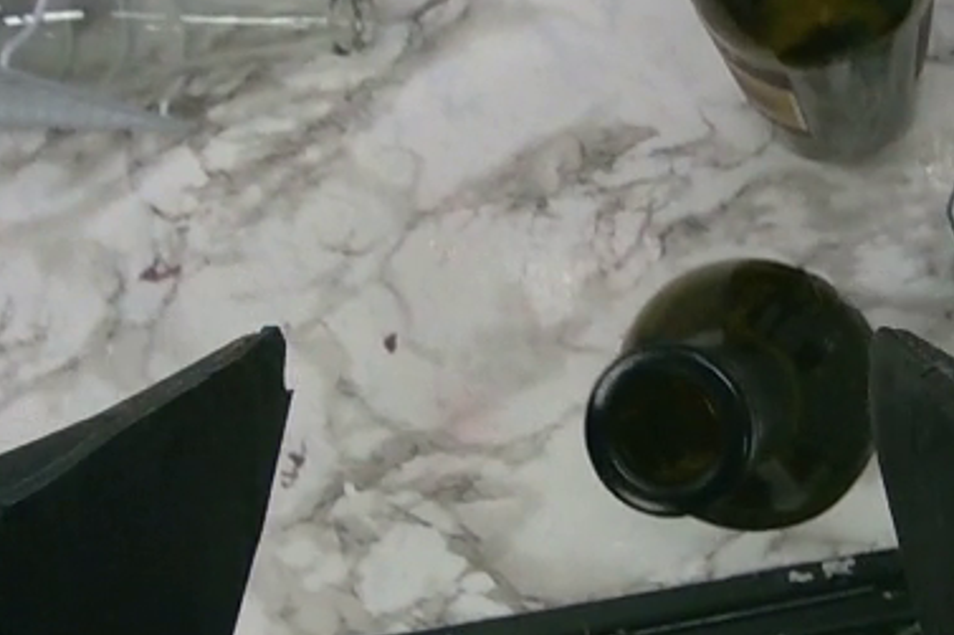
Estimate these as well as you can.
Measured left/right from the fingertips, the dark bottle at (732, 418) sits 26 millimeters right.
